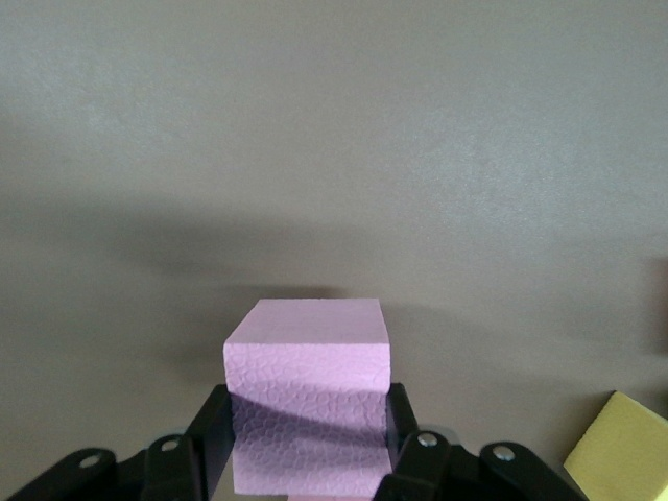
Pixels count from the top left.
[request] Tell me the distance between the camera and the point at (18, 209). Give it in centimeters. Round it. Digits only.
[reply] 25
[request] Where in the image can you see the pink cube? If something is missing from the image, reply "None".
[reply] (307, 404)
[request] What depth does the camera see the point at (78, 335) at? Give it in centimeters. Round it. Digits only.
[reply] 26
